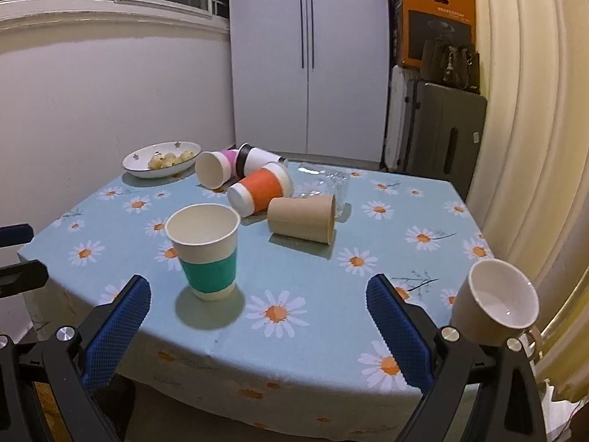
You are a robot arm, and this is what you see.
Is the teal-banded paper cup near <202, 232> closer to the right or left edge of the photo?
Left

To find the teal-banded paper cup near <202, 232> in the image after spotting the tan cup near <302, 216>, should I look right or left?
Left

